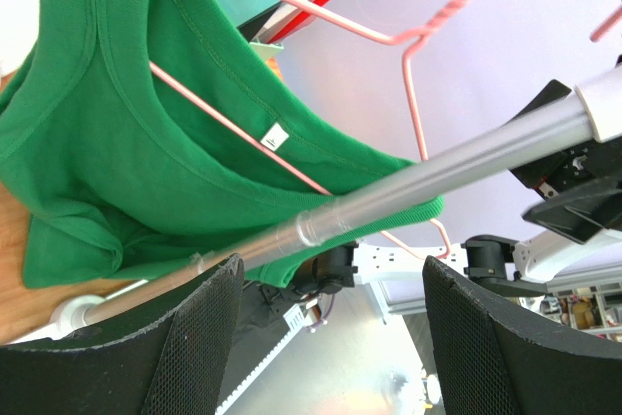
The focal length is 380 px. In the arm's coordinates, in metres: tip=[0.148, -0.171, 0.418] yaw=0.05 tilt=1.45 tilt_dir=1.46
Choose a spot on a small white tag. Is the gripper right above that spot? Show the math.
Small white tag: pixel (275, 136)
Going straight down, the gripper lands at: (4, 346)
Offset right in the picture ≈ 0.016 m
Offset up in the picture ≈ 0.102 m
Picture right, in the arm's axes = (cos(yaw), sin(yaw)) = (cos(0.05), sin(0.05)) = (0.999, 0.050)
Picture up, in the arm's axes = (-sin(yaw), cos(yaw)) = (-0.050, 0.999)
Move = offset right × picture right + offset up × picture up = 0.016 × (0.999, 0.050) + 0.102 × (-0.050, 0.999) = (0.011, 0.103) m
New position = tip + move = (0.148, -0.171) + (0.011, 0.103) = (0.159, -0.068) m
Distance to move = √(0.011² + 0.103²) = 0.104 m
Lined up (within 0.02 m)? 0.104 ≥ 0.02, so no
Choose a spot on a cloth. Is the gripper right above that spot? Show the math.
Cloth: pixel (145, 189)
Going straight down, the gripper lands at: (4, 346)
Offset right in the picture ≈ 0.005 m
Offset up in the picture ≈ 0.110 m
Picture right, in the arm's axes = (cos(yaw), sin(yaw)) = (cos(0.05), sin(0.05)) = (0.999, 0.050)
Picture up, in the arm's axes = (-sin(yaw), cos(yaw)) = (-0.050, 0.999)
Move = offset right × picture right + offset up × picture up = 0.005 × (0.999, 0.050) + 0.110 × (-0.050, 0.999) = (-0.001, 0.110) m
New position = tip + move = (0.148, -0.171) + (-0.001, 0.110) = (0.147, -0.061) m
Distance to move = √((-0.001)² + 0.110²) = 0.110 m
Lined up (within 0.02 m)? 0.110 ≥ 0.02, so no
